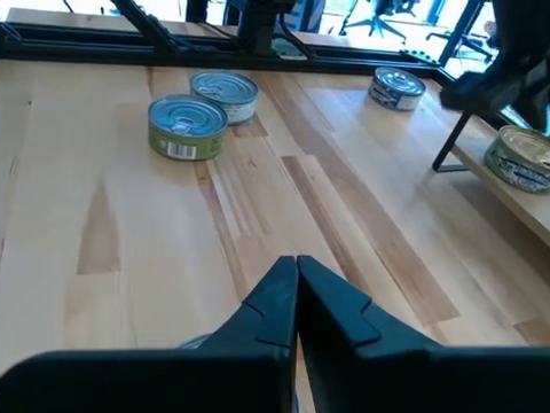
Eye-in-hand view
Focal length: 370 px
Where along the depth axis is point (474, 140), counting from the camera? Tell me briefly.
Roughly 46.8 cm from the viewpoint.

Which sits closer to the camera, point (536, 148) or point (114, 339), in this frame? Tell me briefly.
The nearer one is point (114, 339).

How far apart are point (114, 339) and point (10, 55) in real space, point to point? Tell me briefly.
roughly 42.2 cm

